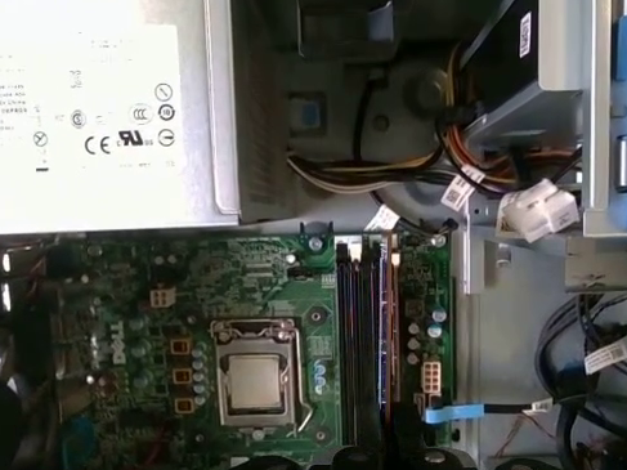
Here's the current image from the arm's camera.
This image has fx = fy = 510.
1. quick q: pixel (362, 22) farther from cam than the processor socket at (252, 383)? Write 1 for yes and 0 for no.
0
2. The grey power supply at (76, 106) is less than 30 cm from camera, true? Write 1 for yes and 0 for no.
1
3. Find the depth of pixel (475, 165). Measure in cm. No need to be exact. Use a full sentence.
The distance between the lens and pixel (475, 165) is 27 cm.
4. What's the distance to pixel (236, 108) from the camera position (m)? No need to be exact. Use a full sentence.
Looking through the camera, pixel (236, 108) is about 0.16 m away.
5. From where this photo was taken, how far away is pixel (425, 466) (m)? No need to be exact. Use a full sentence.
The depth of pixel (425, 466) is 0.11 m.
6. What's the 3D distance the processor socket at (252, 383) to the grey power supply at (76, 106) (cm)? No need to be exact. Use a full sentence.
A straight line from the processor socket at (252, 383) to the grey power supply at (76, 106) would be 19 cm long.
